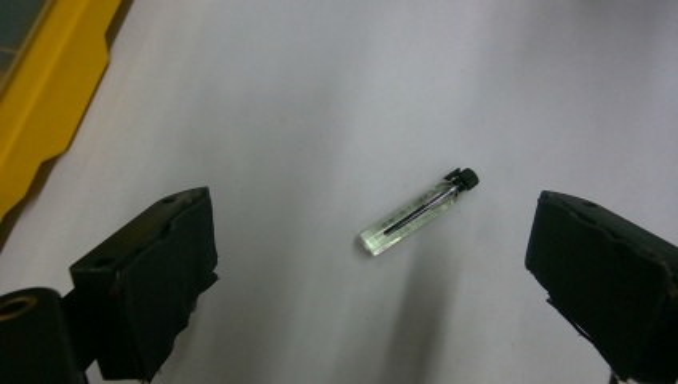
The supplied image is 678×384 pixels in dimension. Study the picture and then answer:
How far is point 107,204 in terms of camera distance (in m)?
0.150

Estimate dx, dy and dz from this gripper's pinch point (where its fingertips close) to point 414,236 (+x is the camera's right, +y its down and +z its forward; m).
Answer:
(0.021, 0.010, 0.027)

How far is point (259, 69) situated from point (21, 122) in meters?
0.097

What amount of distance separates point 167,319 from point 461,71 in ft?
0.493

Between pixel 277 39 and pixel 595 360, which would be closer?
pixel 595 360

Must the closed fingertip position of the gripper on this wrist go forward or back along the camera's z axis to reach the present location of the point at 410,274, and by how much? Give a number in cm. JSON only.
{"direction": "forward", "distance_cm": 2.3}

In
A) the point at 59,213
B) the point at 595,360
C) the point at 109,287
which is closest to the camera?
the point at 109,287

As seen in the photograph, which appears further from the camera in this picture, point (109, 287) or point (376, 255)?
point (376, 255)

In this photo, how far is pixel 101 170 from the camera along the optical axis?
15.5cm

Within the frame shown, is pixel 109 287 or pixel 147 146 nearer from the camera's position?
pixel 109 287

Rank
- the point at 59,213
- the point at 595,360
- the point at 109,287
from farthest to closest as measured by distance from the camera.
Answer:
the point at 59,213, the point at 595,360, the point at 109,287

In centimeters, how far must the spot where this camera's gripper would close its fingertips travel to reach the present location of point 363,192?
3.3

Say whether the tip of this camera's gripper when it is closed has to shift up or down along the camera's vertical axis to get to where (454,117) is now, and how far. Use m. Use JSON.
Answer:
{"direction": "up", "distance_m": 0.040}

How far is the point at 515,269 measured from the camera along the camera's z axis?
13.5cm

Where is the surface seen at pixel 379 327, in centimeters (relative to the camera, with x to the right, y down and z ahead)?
(1.5, 5.1, 13.2)

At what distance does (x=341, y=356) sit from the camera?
0.130m

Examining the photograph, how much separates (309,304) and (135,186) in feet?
0.303

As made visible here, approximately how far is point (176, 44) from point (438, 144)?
0.444 feet

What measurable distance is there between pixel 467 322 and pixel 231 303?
9.2cm

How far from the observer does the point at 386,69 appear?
0.526 feet

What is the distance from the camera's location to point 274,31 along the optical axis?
0.554ft

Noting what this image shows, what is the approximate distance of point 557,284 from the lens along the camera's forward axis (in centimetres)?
8.3

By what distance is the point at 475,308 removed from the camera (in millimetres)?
132

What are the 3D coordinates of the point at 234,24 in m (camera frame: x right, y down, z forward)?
(-0.052, -0.083, 0.171)

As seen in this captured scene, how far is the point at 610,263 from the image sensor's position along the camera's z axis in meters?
0.068

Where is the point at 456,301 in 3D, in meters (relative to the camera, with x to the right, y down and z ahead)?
(0.045, 0.042, 0.133)

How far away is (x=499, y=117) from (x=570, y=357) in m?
0.098
